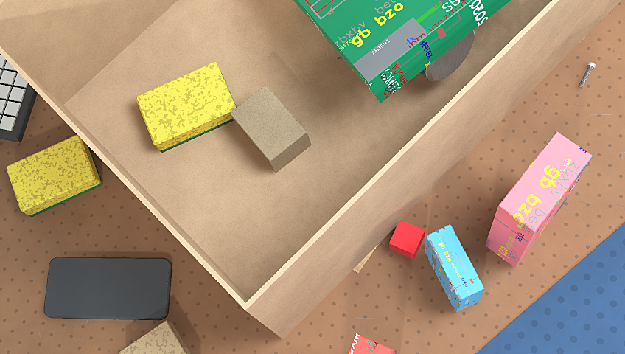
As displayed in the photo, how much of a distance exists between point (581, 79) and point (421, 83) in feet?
0.597

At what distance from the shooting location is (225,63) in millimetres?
1054

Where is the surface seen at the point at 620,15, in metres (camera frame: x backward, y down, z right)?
(-1.017, -0.189, 0.360)

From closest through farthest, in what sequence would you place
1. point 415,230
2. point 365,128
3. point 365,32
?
point 365,32 < point 415,230 < point 365,128

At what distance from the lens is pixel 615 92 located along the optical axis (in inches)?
39.01

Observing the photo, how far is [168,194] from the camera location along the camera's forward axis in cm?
101.4

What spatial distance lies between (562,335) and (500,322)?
30.54 inches

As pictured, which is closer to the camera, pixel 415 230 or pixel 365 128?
pixel 415 230

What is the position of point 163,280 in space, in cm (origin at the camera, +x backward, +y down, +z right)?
(-98.0, 11.6, -16.8)

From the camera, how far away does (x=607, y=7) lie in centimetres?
99.1

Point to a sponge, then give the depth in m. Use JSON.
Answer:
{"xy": [54, 175], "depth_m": 1.010}

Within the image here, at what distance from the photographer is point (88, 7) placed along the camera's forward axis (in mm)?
967

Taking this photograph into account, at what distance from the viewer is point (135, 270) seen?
987mm

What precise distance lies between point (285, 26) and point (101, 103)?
0.243m

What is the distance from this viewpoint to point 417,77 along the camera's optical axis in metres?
1.021

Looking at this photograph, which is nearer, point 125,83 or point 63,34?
point 63,34

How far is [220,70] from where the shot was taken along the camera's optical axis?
1032 millimetres

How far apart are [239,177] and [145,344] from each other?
8.48 inches
